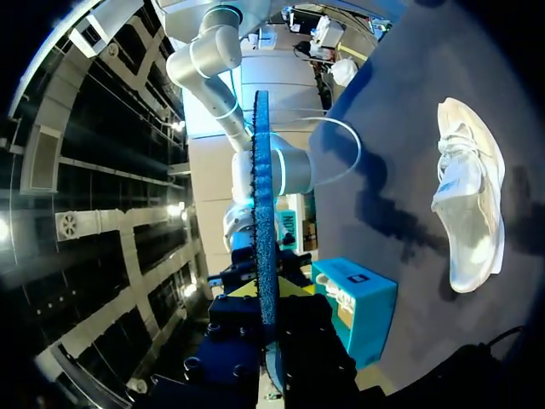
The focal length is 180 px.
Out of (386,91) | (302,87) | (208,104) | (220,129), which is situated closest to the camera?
(386,91)

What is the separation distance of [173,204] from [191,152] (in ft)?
15.312

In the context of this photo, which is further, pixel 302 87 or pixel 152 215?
pixel 152 215

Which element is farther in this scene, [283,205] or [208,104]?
[283,205]

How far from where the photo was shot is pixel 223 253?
2.441 meters

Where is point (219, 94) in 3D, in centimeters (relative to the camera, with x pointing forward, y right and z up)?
(40.0, -13.9, 30.8)

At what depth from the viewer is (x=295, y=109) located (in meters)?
2.070

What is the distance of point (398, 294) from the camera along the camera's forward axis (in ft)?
1.138

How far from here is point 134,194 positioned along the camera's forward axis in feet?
12.904

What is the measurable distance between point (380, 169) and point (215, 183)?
202.2cm

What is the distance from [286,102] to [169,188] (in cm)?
524.1

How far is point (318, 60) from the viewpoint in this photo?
1.518m

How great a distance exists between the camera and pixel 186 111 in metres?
1.690

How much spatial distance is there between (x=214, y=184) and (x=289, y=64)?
213.0 cm

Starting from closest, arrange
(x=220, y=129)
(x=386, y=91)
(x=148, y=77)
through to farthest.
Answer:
(x=386, y=91), (x=220, y=129), (x=148, y=77)

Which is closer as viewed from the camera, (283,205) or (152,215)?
(283,205)

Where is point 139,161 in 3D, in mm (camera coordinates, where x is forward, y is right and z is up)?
(4045, -3794, 1362)

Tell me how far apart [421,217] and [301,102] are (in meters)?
2.346

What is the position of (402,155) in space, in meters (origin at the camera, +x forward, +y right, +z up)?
(0.331, 0.313, 0.127)

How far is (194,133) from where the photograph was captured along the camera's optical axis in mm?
1879

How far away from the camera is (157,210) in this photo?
495.4cm

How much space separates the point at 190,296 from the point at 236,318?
781.4cm

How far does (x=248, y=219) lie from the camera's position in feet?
1.017
